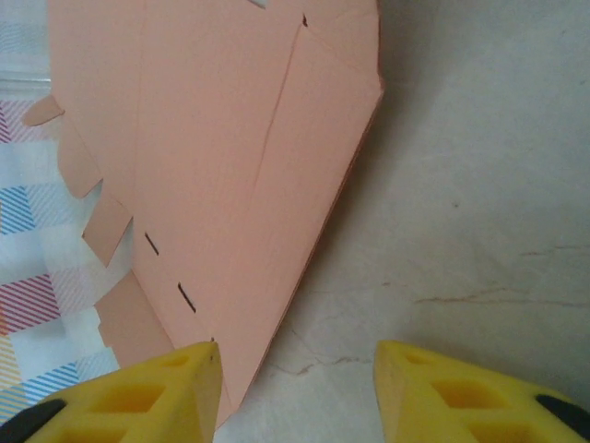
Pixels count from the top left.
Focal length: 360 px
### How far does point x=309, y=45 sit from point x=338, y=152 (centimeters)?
3.0 centimeters

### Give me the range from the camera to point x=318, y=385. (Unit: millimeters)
127 millimeters

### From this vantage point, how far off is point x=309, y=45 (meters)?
0.097 meters

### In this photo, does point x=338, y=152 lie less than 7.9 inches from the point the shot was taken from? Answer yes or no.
Yes

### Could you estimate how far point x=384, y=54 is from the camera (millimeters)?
83 millimeters

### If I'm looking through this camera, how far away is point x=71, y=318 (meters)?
0.543 meters

